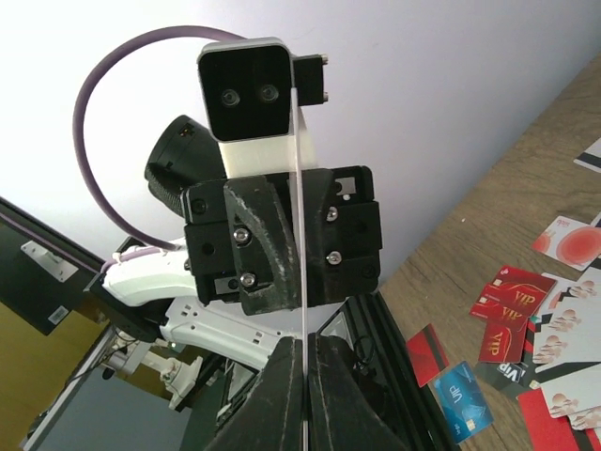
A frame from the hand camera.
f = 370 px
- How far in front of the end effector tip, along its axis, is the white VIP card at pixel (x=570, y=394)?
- 17.1 centimetres
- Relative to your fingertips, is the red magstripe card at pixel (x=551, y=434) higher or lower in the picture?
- Lower
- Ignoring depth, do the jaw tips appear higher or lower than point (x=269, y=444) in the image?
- Higher
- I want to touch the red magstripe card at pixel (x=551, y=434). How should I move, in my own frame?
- Right: 22.7 centimetres, down: 24.2 centimetres, forward: 15.1 centimetres
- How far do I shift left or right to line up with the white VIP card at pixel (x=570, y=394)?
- Right: 24.9 centimetres
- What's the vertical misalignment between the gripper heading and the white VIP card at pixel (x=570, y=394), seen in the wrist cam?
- Down: 21.3 centimetres
